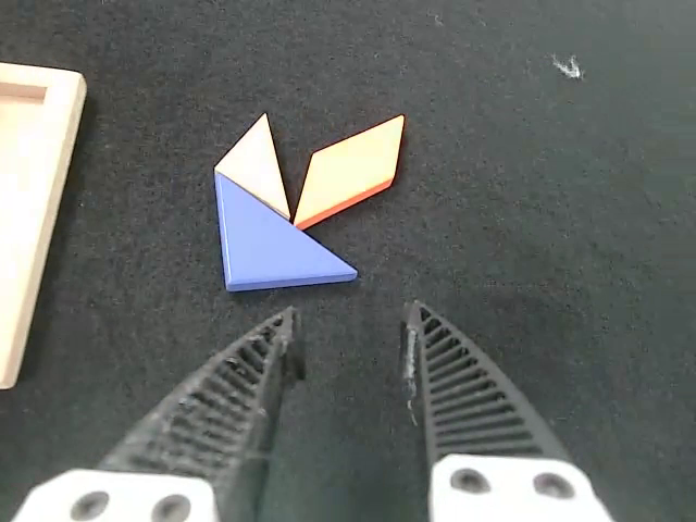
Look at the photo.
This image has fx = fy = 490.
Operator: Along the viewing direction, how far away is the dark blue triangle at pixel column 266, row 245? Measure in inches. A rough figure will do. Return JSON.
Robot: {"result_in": 7}
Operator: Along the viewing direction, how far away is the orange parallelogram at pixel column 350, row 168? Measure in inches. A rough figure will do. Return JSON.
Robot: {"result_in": 8}
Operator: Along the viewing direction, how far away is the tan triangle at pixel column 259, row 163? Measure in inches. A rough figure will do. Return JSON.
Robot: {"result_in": 8}
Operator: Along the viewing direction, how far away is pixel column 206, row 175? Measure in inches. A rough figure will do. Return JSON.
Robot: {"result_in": 8}
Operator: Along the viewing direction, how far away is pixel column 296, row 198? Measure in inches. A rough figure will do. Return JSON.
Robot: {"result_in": 8}
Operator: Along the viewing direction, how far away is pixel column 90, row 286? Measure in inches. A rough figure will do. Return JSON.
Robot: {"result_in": 7}
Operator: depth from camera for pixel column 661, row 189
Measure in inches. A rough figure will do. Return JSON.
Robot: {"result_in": 10}
